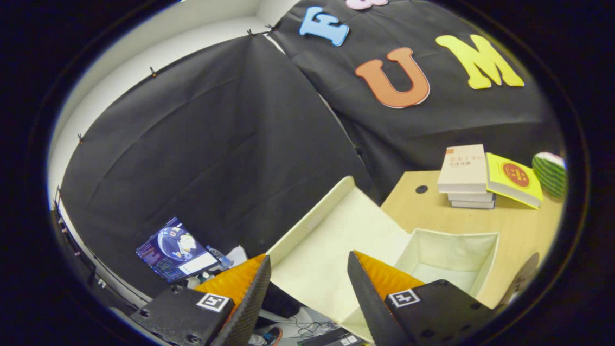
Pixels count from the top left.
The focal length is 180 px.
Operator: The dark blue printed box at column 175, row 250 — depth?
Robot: approximately 55.6 cm
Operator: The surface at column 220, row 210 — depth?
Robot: approximately 83.3 cm
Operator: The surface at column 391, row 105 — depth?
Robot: approximately 72.7 cm
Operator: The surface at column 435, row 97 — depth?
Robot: approximately 52.4 cm
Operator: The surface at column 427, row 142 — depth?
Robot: approximately 69.8 cm
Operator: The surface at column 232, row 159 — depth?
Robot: approximately 83.2 cm
